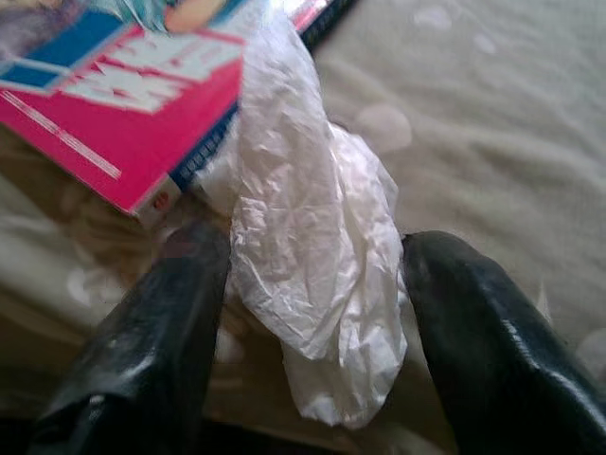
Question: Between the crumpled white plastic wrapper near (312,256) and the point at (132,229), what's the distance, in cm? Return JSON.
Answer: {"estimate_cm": 7.0}

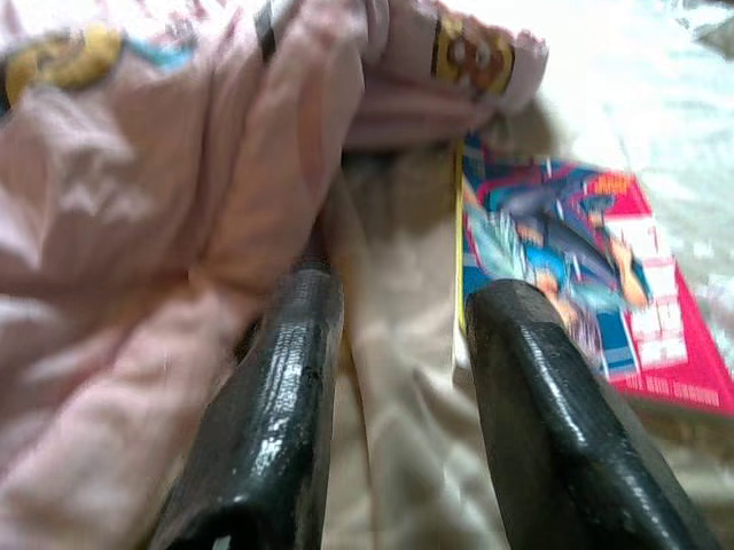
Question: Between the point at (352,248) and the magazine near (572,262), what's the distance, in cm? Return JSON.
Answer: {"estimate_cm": 14.1}

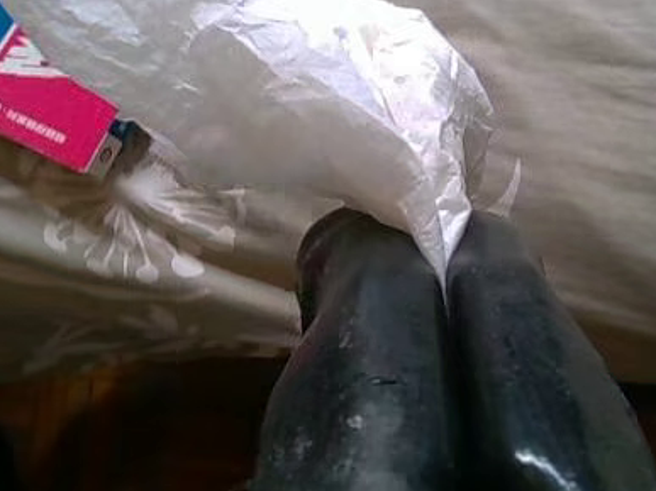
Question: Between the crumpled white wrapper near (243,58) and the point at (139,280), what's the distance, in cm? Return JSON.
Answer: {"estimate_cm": 21.0}

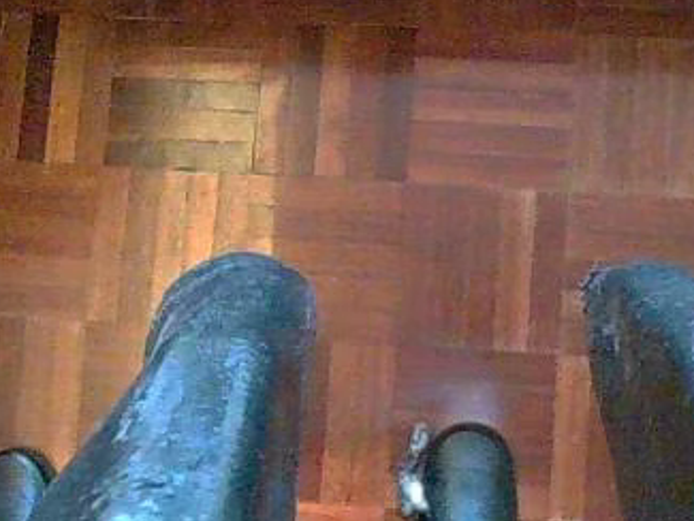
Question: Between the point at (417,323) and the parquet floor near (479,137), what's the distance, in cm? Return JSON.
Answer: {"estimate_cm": 16.0}

